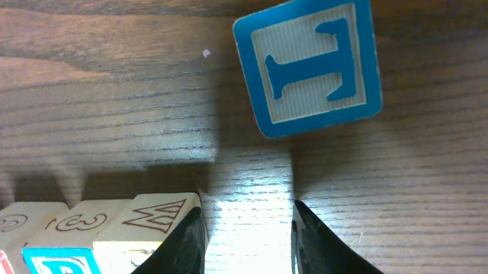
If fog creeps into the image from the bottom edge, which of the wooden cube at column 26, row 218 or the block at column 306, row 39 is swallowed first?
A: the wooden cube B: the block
A: the wooden cube
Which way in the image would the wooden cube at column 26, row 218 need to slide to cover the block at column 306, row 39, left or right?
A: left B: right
B: right
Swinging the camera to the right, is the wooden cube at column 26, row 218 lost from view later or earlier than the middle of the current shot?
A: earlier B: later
A: earlier
